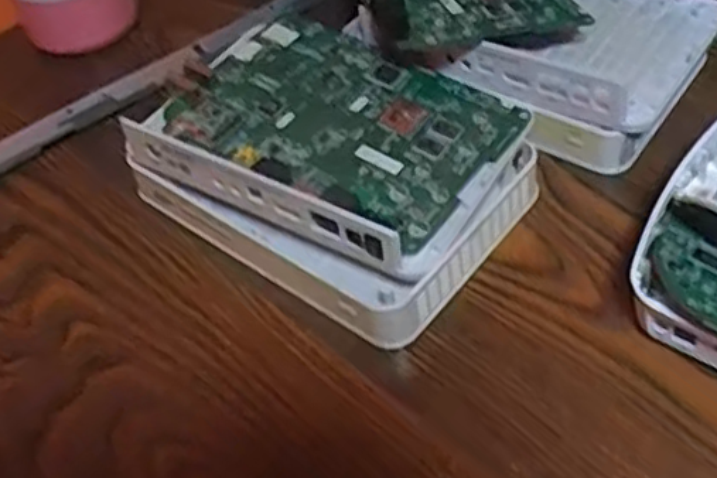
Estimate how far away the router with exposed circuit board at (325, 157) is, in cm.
42.7
